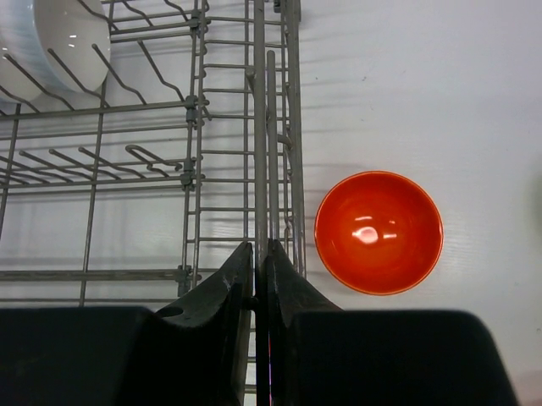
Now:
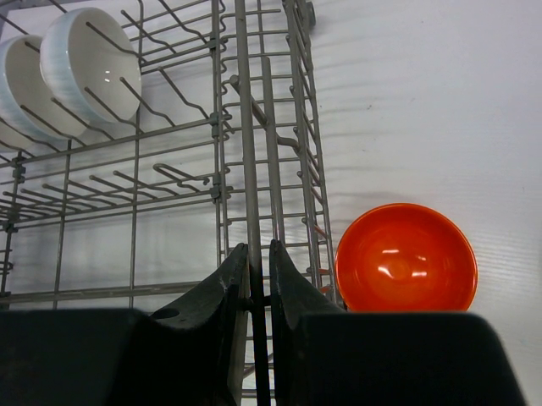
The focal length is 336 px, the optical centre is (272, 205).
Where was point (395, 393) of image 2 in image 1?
on the gripper
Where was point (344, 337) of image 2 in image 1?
on the gripper
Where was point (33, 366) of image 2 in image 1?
on the gripper
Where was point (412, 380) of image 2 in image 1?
on the gripper
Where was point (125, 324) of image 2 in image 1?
on the gripper
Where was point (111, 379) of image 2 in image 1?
on the gripper
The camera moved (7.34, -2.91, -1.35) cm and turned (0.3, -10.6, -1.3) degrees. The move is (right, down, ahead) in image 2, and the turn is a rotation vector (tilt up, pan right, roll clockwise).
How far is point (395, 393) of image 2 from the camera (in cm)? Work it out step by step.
Match in image 1: it moves with the camera, so can't triangulate
Estimated depth ≈ 2.9 cm
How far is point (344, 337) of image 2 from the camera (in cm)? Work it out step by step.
Match in image 1: it moves with the camera, so can't triangulate
Estimated depth ≈ 3.2 cm
